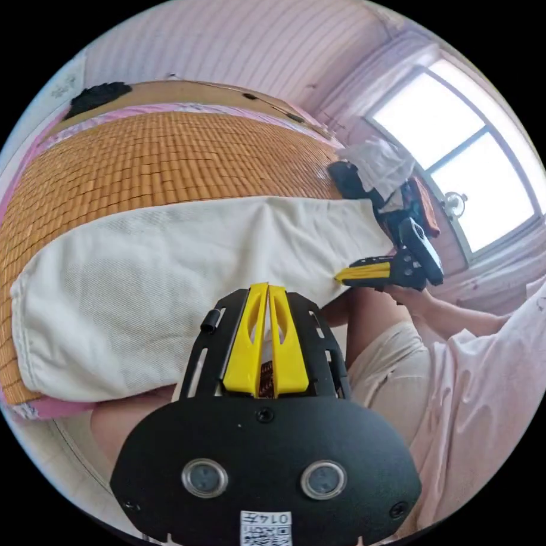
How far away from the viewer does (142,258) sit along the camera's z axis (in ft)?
0.674

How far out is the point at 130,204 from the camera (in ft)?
0.970

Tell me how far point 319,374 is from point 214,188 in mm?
500

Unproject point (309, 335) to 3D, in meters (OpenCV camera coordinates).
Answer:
(0.019, 0.032, 0.080)

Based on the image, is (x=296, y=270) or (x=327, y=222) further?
(x=327, y=222)

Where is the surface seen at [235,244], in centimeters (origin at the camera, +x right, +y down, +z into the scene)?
(-7.2, -5.5, 31.1)

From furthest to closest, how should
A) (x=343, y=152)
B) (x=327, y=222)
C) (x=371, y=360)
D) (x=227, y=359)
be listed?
(x=343, y=152) → (x=327, y=222) → (x=371, y=360) → (x=227, y=359)

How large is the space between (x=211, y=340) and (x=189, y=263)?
208mm

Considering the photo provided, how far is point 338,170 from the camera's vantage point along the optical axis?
82.6 cm

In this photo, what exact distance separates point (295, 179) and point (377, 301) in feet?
1.905

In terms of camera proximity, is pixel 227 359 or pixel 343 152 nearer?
pixel 227 359

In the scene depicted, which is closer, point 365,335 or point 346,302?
point 365,335

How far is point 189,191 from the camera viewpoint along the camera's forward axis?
1.277 feet

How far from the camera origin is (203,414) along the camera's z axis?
0.041 meters

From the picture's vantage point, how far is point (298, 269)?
380mm

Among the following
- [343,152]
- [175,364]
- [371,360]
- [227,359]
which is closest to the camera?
[227,359]

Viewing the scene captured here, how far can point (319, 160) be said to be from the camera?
0.896 m

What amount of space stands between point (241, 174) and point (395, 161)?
33.22 inches

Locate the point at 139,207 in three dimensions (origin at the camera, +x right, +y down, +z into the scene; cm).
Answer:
(-31.2, -15.8, 30.2)

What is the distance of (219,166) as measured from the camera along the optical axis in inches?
18.97

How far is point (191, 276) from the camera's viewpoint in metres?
0.243

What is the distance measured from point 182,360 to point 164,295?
0.097m

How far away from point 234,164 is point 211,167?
0.308 feet
